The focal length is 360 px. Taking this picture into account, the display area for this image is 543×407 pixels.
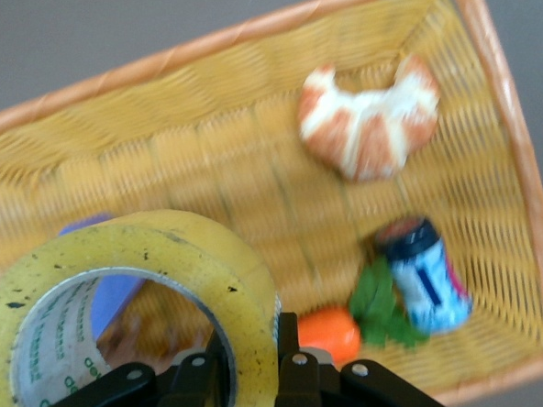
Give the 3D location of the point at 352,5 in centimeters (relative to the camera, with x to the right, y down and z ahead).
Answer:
(4.9, -12.0, 21.2)

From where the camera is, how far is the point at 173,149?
0.964 ft

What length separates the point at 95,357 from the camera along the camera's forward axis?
16.6 centimetres

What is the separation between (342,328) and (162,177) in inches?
7.46

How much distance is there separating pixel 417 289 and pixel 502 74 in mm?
152

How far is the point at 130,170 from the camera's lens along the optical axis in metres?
0.30

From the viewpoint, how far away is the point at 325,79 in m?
0.24

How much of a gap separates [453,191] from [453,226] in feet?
0.10

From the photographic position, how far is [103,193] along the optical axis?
0.989ft

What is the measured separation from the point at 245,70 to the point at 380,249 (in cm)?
16.4

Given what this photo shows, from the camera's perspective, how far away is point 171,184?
29.9 centimetres

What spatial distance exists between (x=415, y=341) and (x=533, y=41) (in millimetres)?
252

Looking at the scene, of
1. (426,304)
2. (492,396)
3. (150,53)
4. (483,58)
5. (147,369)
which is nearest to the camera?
(147,369)

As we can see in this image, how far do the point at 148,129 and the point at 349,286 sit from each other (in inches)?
8.25

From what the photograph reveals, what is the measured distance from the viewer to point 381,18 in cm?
22.6

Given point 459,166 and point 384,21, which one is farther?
point 459,166

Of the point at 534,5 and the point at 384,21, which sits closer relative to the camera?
the point at 384,21

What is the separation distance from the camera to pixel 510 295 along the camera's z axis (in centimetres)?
26.6

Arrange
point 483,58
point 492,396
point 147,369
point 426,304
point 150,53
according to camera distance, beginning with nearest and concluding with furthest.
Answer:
point 147,369 < point 483,58 < point 426,304 < point 150,53 < point 492,396

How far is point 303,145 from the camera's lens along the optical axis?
287 mm

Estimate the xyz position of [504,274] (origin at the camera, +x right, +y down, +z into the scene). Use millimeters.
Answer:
(178, 54, 264)

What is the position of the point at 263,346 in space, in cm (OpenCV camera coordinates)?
(-0.3, 4.9, 12.2)
